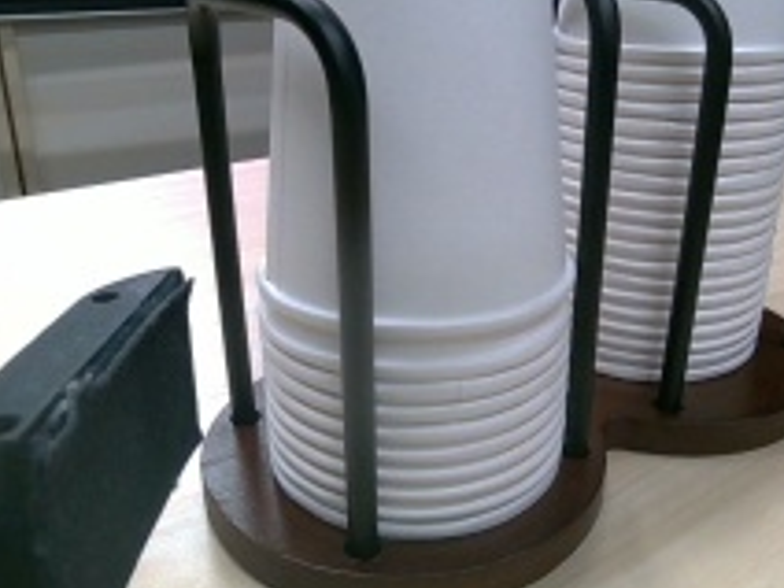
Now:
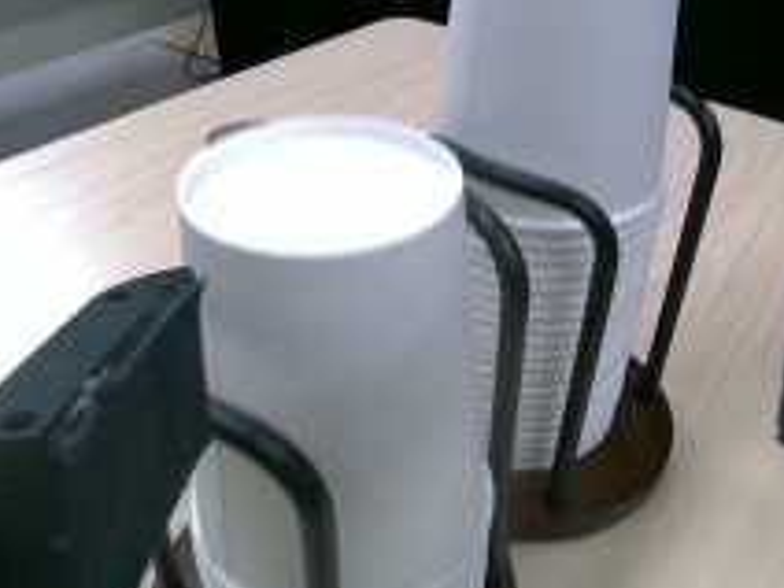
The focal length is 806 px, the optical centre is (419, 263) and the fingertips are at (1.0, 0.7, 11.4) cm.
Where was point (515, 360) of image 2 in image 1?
[605, 134]
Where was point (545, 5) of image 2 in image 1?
out of view
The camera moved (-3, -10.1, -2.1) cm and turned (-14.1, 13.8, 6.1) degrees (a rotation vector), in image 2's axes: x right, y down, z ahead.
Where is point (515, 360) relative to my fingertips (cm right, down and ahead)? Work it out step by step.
In image 1: (605, 134)
Lens distortion: small
Corrected for the turn = (605, 134) rotated by (14.1, -13.8, -6.1) degrees = (387, -87)
Shift in y = -87 - 360 = -447 px
Pixels from centre = -87 - 263 = -350 px
Depth = (focal length * move down - pixels from centre * move ahead) / shift = (806 * (-10.1) - (-350) * (-2.1)) / (-447) = (-8140.6 - 735) / (-447) = -8875.6 / (-447) = 19.9 cm
Right of the camera = (x - centre x) * depth / focal length = (515 - 419) * 19.9 / 806 = 2.4 cm
Down from the camera = (y - centre y) * depth / focal length = (360 - 263) * 19.9 / 806 = 2.4 cm
From the fingertips = (right, down, depth) - fingertips = (2.4, 2.4, 19.9) - (1.0, 0.7, 11.4) = (1.4, 1.7, 8.5) cm
Between the fingers? no
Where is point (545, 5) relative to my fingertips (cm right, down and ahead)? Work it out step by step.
In image 1: out of view, so can't triangulate
Depth by eye ≈ 19.4 cm
Right of the camera = (x - centre x) * depth / focal length = (545 - 419) * 19.4 / 806 = 3.0 cm
Down from the camera = (y - centre y) * depth / focal length = (5 - 263) * 19.4 / 806 = -6.2 cm
From the fingertips = (right, down, depth) - fingertips = (3.0, -6.2, 19.4) - (1.0, 0.7, 11.4) = (2.0, -6.9, 8.0) cm
Between the fingers? no
